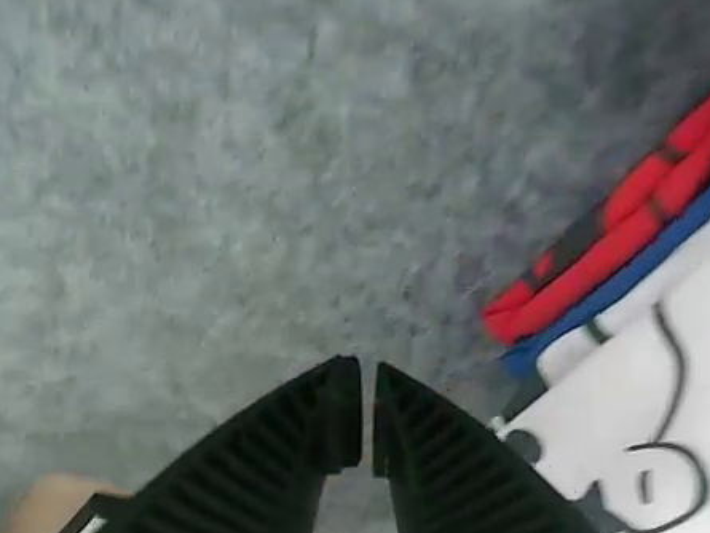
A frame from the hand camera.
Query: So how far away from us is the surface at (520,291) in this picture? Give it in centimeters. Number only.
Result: 18.6
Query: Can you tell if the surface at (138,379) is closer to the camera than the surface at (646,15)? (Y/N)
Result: N
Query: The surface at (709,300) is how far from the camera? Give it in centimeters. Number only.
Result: 14.6
